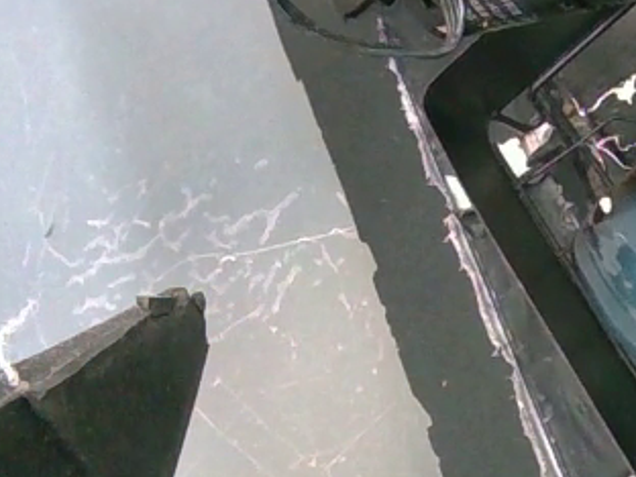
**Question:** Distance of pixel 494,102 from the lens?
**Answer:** 37.0 centimeters

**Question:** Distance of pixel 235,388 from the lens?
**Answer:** 50.0 centimeters

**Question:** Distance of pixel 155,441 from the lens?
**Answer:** 13.5 centimeters

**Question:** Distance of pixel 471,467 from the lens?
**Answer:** 38.9 centimeters

